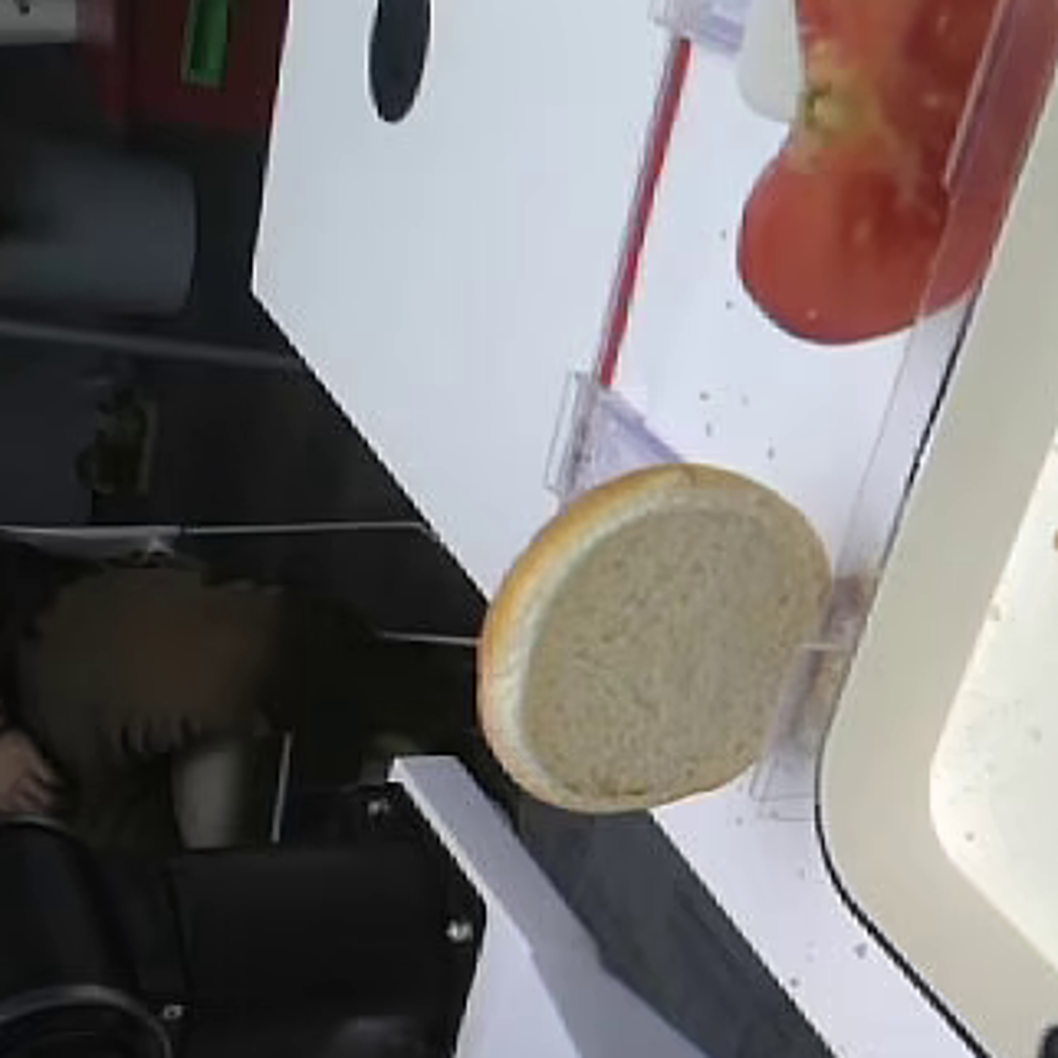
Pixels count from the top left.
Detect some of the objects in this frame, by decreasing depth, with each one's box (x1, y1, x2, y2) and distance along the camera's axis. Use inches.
bread bun: [480, 467, 828, 812], 13.8 in
tomato slice: [736, 148, 946, 345], 12.4 in

